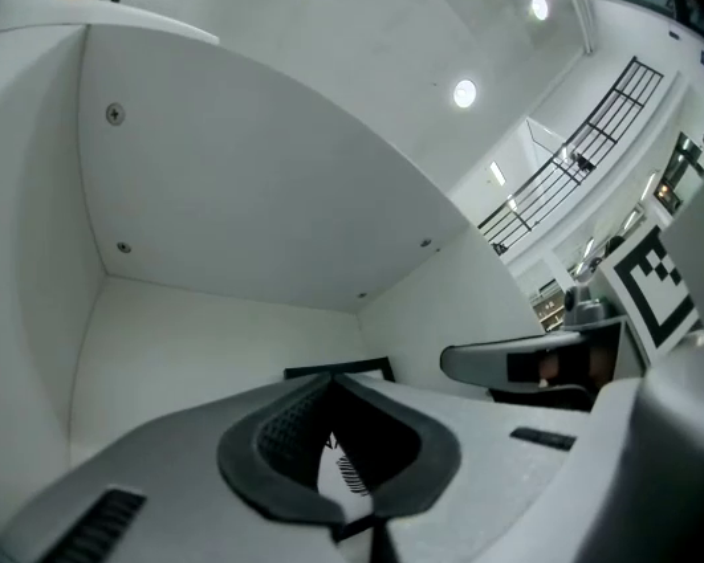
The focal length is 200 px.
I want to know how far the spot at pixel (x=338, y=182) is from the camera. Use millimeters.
143 mm
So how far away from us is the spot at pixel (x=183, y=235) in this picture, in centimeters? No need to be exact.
13 cm
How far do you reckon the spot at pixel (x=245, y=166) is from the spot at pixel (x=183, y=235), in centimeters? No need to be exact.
8 cm
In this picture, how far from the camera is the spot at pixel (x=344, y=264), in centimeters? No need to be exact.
23 cm
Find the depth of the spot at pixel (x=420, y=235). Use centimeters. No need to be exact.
22 cm
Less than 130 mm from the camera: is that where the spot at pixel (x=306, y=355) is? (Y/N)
N
